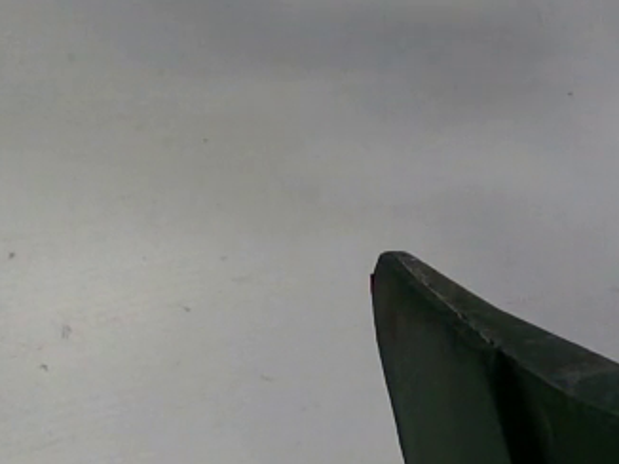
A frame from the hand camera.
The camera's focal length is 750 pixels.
(1) Which is farther away in this picture, the spot at pixel <342, 130> or the spot at pixel <262, 386>?
Solution: the spot at pixel <342, 130>
(2) What's the camera's distance to the spot at pixel <458, 425>?
Solution: 10.6 centimeters
(3) More than 30 centimeters between the camera and the spot at pixel <378, 35>?
Solution: yes
(4) How far is the spot at pixel <198, 324> from where the picture was taken?
Solution: 39.2 centimeters
